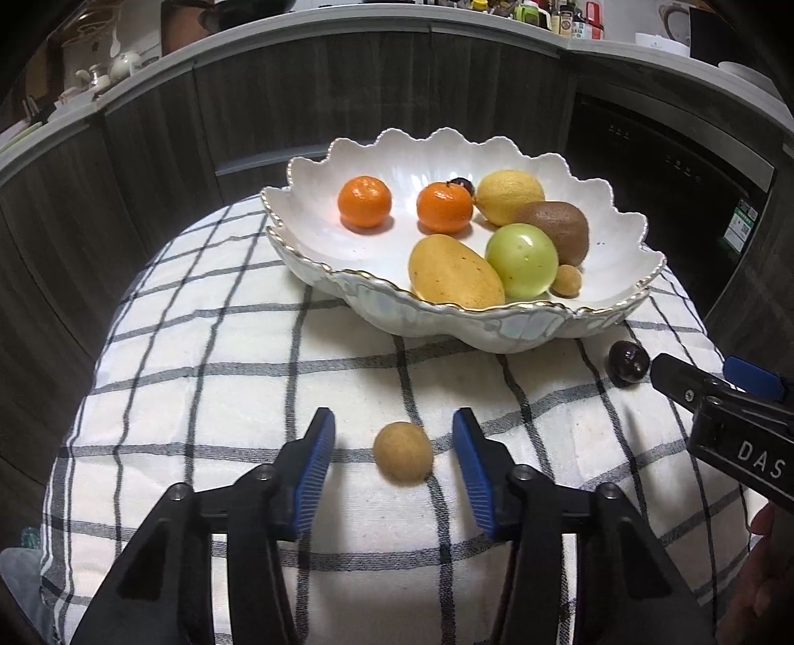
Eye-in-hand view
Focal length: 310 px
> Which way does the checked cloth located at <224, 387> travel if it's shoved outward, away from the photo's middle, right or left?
Left
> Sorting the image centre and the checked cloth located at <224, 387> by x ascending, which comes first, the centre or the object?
The object
